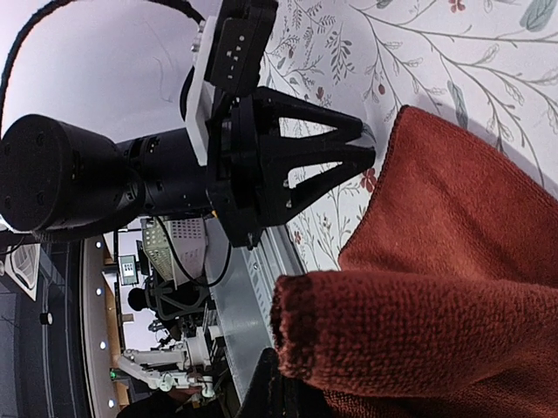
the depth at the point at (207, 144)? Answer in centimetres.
15.7 centimeters.
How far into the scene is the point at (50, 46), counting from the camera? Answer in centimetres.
34.6 centimeters.
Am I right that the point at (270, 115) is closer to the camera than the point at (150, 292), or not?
Yes.
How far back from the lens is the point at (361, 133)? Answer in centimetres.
20.6 centimeters.
